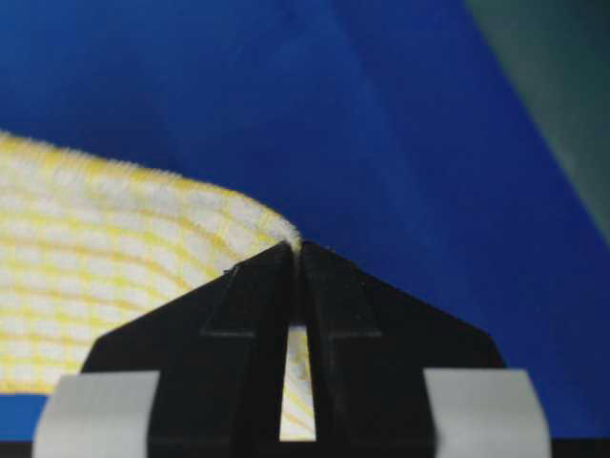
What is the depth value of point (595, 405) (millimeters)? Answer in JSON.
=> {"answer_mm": 282}
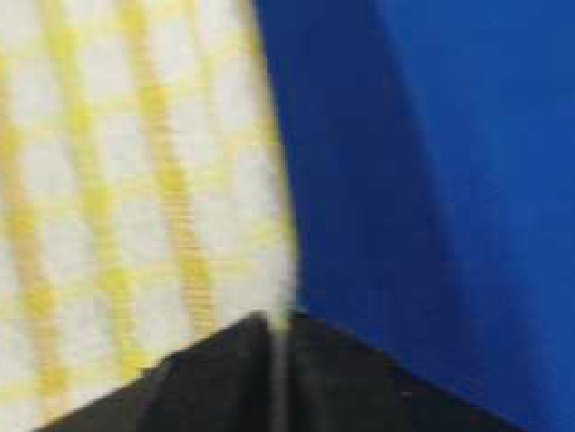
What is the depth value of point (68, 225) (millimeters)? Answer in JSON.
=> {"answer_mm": 185}
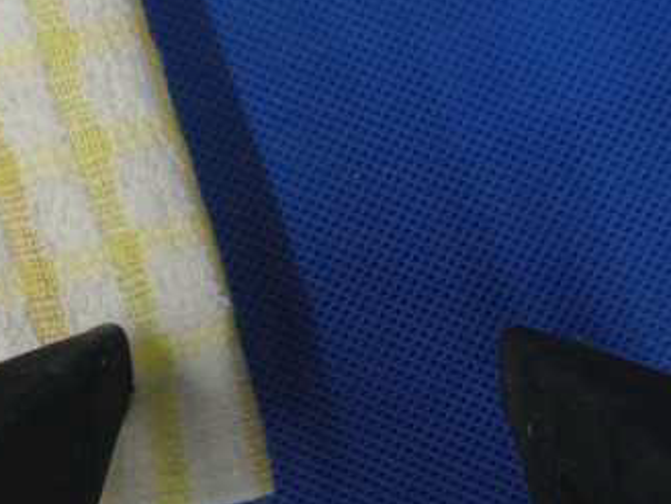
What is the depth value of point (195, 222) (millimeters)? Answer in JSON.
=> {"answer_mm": 166}
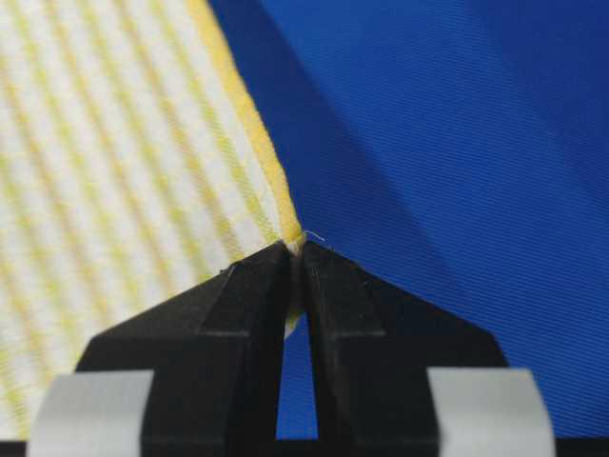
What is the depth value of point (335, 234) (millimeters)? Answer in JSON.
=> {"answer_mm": 230}
